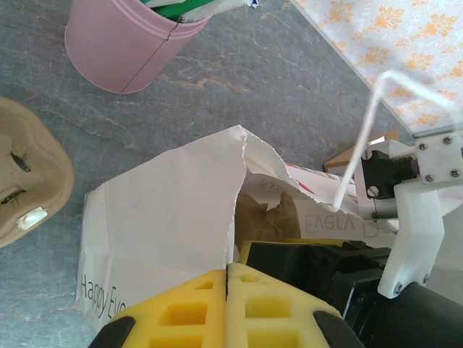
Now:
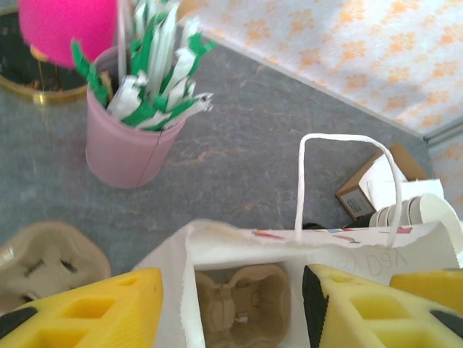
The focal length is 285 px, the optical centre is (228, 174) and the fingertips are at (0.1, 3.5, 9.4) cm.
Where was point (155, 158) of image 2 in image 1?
[155, 61]
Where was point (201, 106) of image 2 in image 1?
[244, 1]
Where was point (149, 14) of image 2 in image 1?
out of view
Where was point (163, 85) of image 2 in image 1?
out of view
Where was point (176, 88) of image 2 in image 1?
out of view
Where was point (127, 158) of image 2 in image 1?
[122, 48]
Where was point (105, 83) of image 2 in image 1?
out of view
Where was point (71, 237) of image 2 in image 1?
[30, 127]
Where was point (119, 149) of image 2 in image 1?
[115, 32]
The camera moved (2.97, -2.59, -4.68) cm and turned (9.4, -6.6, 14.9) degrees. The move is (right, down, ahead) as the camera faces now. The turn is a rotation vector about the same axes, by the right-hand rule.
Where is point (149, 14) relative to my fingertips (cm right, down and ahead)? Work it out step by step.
Match in image 1: out of view, so can't triangulate
Estimated depth ≈ 25.2 cm
Right of the camera ≈ -7.0 cm
Down from the camera ≈ -14.3 cm
From the fingertips = (right, down, depth) - fingertips = (-7.0, -14.3, 25.2) - (0.1, 3.5, 9.4) = (-7.1, -17.8, 15.8) cm
Would the fingertips close on that exact spot? no
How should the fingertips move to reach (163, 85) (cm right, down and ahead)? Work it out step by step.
Match in image 1: out of view, so can't triangulate
Estimated depth ≈ 30.1 cm
Right of the camera = (x - centre x) * depth / focal length = (163 - 228) * 30.1 / 285 = -6.9 cm
Down from the camera = (y - centre y) * depth / focal length = (85 - 174) * 30.1 / 285 = -9.4 cm
From the fingertips = (right, down, depth) - fingertips = (-6.9, -9.4, 30.1) - (0.1, 3.5, 9.4) = (-7.0, -12.9, 20.7) cm
Would the fingertips close on that exact spot? no
